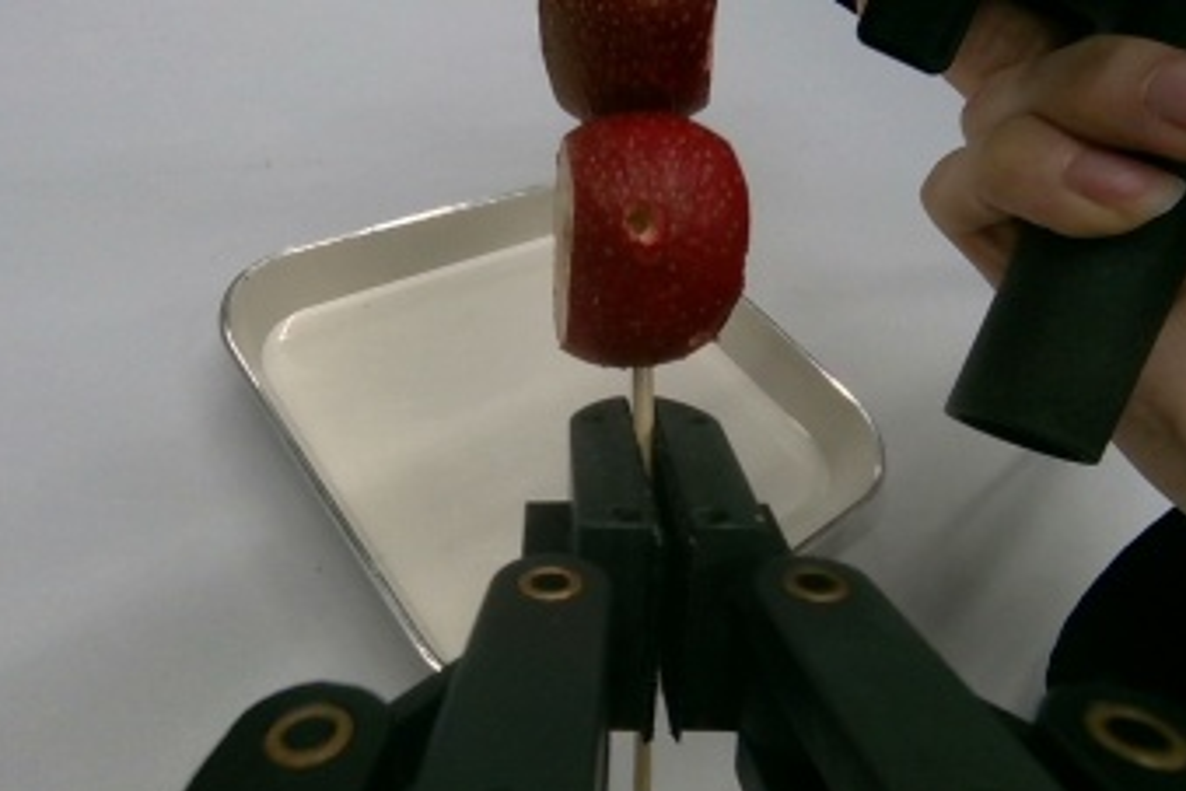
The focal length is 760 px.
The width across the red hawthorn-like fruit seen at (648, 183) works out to 2 cm.
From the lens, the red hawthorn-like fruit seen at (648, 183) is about 8 cm away.
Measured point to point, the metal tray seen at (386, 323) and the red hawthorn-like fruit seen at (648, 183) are 16 cm apart.
